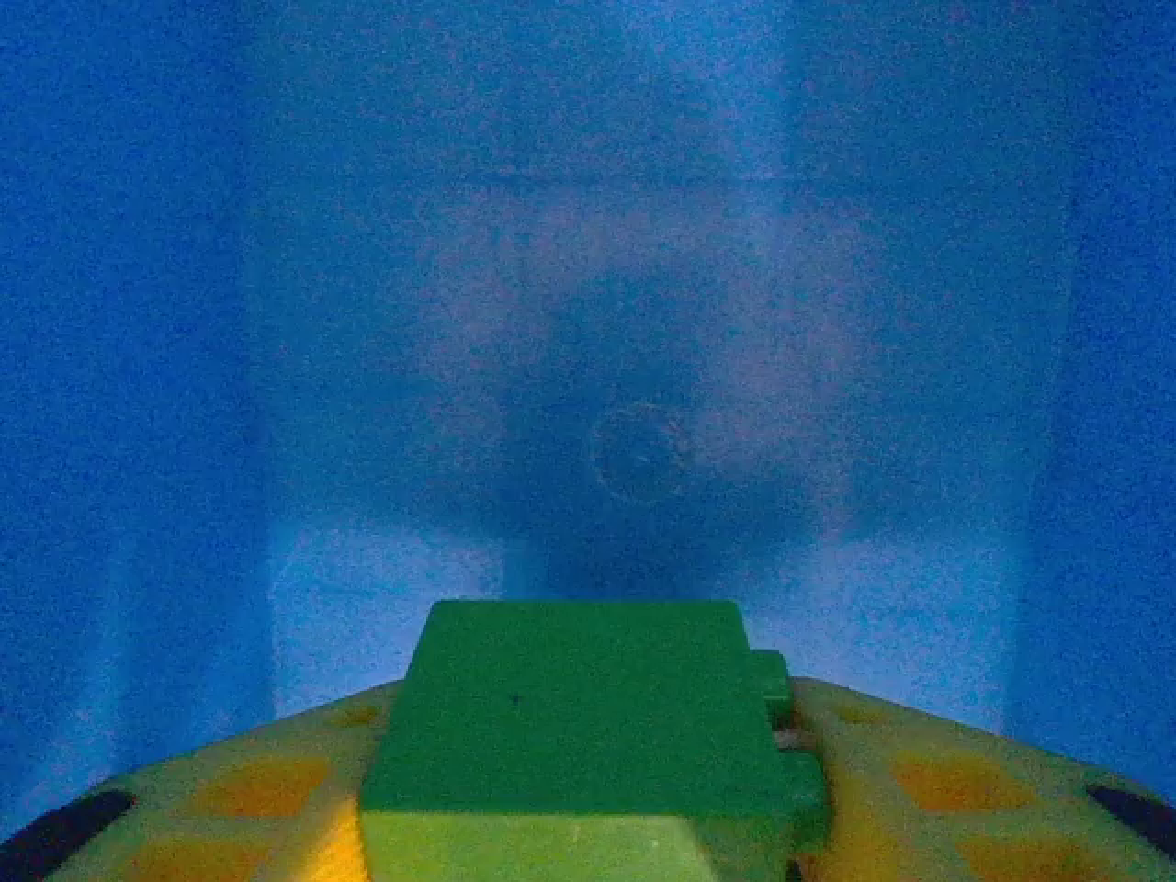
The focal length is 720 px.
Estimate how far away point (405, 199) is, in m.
0.111
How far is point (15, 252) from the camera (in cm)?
7.3
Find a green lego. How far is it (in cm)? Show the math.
Location: (570, 739)
Opposite edges: (383, 741), (772, 741)
Apparent size = 772 - 383 = 389 px
Actual size ≈ 3.7 cm
Depth = focal length · actual size / apparent size = 720 · 3.7 / 389 = 6.8 cm
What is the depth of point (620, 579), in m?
0.120
